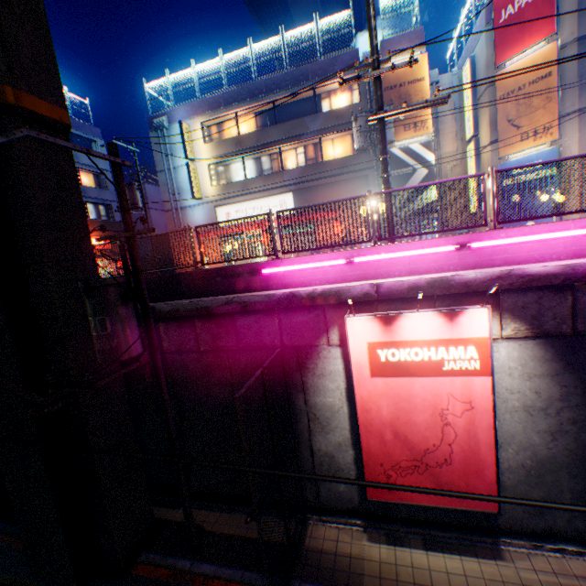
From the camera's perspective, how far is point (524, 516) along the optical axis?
21.5 feet

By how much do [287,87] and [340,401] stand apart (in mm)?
20153

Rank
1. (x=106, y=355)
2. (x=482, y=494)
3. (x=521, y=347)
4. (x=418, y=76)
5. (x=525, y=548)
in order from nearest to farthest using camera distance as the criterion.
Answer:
1. (x=482, y=494)
2. (x=106, y=355)
3. (x=521, y=347)
4. (x=525, y=548)
5. (x=418, y=76)

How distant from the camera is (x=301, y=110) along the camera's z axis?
2020 centimetres

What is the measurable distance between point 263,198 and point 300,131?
500 cm

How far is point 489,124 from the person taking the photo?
16578 millimetres

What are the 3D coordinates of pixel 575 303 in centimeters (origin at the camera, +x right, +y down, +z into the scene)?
(542, 20, 562)

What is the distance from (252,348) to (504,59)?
1971 cm

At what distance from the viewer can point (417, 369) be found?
6012mm

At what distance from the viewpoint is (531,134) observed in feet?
48.8

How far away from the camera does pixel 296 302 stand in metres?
6.97

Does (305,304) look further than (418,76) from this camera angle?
No

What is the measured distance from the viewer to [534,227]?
590 cm

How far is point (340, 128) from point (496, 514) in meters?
19.8

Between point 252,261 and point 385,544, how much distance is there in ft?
64.8

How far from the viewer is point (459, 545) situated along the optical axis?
679 cm

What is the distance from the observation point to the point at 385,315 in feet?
19.7

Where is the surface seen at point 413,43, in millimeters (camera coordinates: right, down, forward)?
(6973, -14450, 16969)

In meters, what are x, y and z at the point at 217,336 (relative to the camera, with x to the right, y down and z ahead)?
(-2.04, 1.17, 7.90)

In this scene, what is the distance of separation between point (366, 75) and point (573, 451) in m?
9.50

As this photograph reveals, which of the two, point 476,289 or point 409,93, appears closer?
point 476,289

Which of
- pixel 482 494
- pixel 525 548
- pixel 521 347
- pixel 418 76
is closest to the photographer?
pixel 482 494
